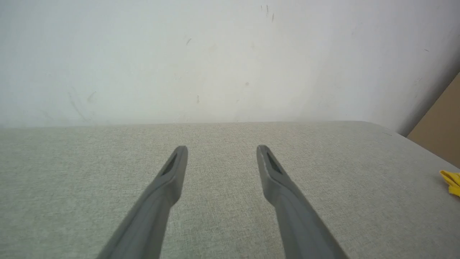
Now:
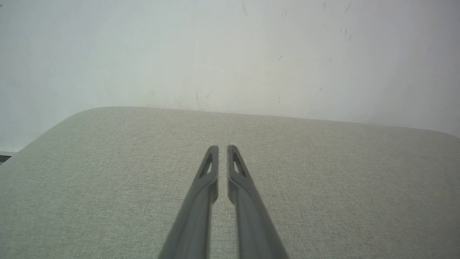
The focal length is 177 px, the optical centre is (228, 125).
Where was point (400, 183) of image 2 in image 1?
[342, 234]
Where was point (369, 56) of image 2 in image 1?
[291, 45]
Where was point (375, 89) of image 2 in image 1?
[300, 82]
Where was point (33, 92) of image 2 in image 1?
out of view
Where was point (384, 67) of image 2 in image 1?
[307, 57]
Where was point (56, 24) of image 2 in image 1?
out of view
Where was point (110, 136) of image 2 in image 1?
out of view
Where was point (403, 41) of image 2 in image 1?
[324, 28]
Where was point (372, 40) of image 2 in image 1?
[292, 26]
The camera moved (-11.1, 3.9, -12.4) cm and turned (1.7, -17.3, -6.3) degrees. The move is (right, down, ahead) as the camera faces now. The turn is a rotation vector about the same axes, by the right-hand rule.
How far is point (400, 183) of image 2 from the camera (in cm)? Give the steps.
In image 1: (342, 234)
Lens distortion: too large to triangulate
Depth by eye: about 25.0 cm
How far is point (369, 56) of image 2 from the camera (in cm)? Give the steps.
In image 1: (291, 45)
Lens distortion: too large to triangulate
Depth by eye: about 51.0 cm
